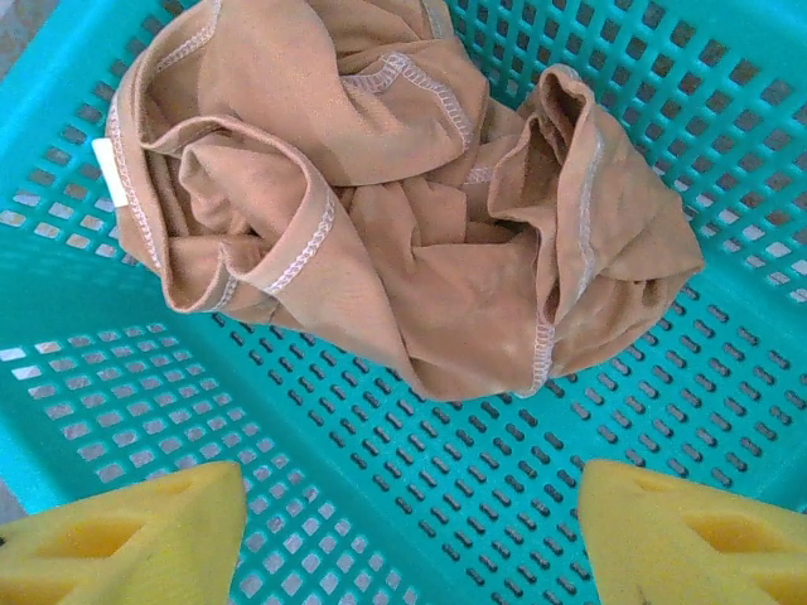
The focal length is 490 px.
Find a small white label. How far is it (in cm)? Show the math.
Pixel: (102, 145)
Edge pixels: (100, 139), (119, 207)
Size in the image = √((119 − 100)² + (207 − 139)²) = 71 px
Physical size ≈ 2.6 cm
Depth = focal length × physical size ÷ size in the image = 490 × 2.6 ÷ 71 = 17.9 cm
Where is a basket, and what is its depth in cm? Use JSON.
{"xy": [391, 497], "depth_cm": 23.7}
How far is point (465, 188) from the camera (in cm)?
19.7
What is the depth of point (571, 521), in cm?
22.0
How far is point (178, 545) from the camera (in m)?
0.069
